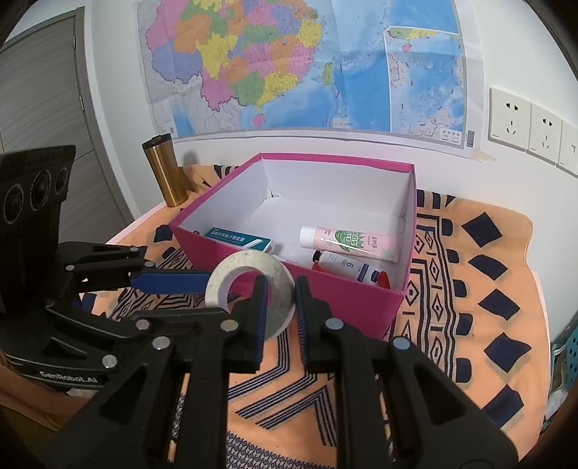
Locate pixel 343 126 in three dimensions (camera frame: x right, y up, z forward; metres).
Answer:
(0.111, 0.176, 0.355)

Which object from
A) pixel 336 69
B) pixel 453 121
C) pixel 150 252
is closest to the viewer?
pixel 453 121

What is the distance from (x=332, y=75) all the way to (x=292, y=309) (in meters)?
0.36

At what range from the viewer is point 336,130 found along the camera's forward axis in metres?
0.36

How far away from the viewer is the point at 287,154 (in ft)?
1.30

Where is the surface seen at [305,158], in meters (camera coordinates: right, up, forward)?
(0.045, 0.120, 0.381)

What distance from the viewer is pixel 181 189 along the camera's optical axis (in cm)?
55.8

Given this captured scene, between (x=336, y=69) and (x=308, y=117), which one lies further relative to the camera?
(x=308, y=117)

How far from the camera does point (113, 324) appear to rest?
7.3cm

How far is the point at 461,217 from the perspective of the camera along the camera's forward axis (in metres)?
0.28

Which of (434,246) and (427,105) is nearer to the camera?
(427,105)

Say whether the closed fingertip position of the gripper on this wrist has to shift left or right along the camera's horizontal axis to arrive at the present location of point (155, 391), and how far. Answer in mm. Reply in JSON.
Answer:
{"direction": "left", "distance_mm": 36}

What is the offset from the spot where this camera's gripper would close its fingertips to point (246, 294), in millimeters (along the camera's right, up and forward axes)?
(-44, -52, 148)

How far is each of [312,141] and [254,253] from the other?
336 millimetres

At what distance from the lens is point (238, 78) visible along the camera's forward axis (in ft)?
1.32

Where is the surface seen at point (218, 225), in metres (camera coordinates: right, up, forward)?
(-0.104, 0.002, 0.367)

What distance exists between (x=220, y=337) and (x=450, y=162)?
1.280 feet

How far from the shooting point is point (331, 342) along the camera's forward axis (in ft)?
0.23

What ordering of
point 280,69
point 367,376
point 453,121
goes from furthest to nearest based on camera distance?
point 280,69 → point 453,121 → point 367,376

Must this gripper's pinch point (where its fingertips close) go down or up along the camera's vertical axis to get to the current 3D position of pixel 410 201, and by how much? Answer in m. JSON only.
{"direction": "up", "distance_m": 0.069}

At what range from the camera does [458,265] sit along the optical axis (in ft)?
0.83

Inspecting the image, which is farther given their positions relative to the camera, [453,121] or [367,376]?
[453,121]

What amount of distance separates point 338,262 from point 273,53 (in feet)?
1.28

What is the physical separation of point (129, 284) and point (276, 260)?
0.10 meters

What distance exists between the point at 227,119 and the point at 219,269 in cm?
46.1

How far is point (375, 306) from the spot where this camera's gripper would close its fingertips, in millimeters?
88

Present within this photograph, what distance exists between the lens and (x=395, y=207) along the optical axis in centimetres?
34.5
